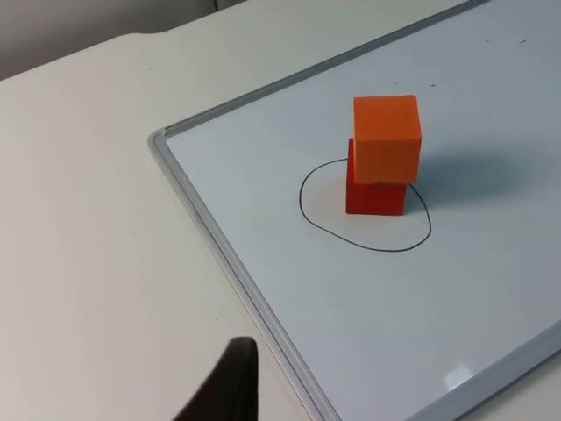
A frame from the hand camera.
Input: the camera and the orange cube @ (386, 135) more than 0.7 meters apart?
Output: No.
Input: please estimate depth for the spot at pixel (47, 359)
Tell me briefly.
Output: About 0.434 meters.
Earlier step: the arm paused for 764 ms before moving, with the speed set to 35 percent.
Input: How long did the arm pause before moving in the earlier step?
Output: The arm paused for 764 ms.
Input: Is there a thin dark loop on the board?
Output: Yes, a thin dark loop runs around the area where the blocks are.
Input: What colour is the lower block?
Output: Red
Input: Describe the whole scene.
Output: A white board with a grey frame lies on a pale surface. An orange block sits on a red block on the board, with a thin dark loop around them. Part of something black shows at the bottom edge of the view.
